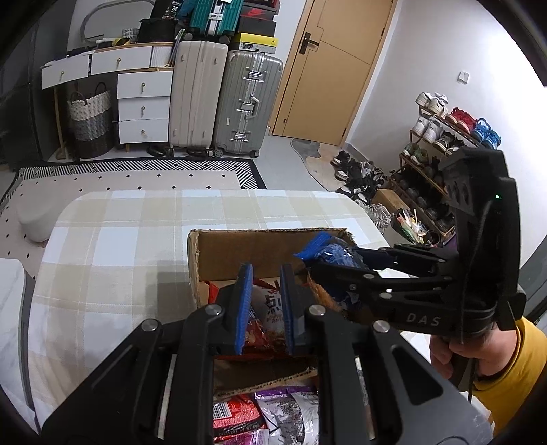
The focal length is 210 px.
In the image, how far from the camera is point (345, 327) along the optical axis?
6.7 cm

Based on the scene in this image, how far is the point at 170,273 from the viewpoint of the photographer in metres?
0.32

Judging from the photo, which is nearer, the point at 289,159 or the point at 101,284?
the point at 101,284

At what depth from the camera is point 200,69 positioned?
1.24m

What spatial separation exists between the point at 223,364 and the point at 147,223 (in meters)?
0.30

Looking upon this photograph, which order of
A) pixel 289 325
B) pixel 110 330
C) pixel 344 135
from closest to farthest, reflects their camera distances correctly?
pixel 289 325, pixel 110 330, pixel 344 135

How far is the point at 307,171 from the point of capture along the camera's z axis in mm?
2010

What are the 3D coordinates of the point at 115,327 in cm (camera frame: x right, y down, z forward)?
(-23.2, 16.6, 21.8)

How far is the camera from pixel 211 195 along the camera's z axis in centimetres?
49.4

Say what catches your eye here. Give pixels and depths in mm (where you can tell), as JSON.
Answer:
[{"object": "red snack bag", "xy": [267, 309]}, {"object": "open cardboard box", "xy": [218, 252], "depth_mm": 277}, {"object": "checked tablecloth", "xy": [120, 246], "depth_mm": 319}, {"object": "blue snack packet", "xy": [328, 252]}]

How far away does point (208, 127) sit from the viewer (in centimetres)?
161.4

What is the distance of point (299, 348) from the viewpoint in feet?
0.22

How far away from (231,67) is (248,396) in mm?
1782

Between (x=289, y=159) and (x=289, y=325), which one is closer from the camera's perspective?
(x=289, y=325)

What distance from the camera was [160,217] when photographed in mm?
401

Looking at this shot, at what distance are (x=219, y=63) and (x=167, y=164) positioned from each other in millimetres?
895

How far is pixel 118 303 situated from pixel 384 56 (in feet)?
12.57

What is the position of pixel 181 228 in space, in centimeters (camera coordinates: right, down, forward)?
(-17.9, 2.3, 39.9)
